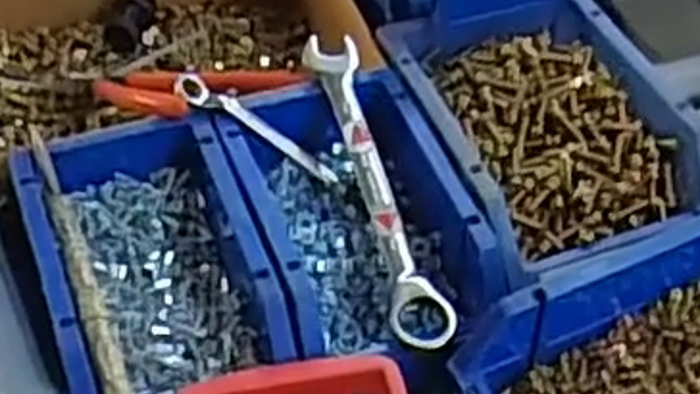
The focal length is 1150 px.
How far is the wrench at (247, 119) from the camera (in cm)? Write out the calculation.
Edges: (176, 79), (342, 183)
Real size parallel to the image plane ≈ 10.0 cm
Apparent size = √((342 − 176)² + (183 − 79)²) = 196 px
Depth = focal length × real size ÷ apparent size = 1150 × 10.0 ÷ 196 = 58.7 cm
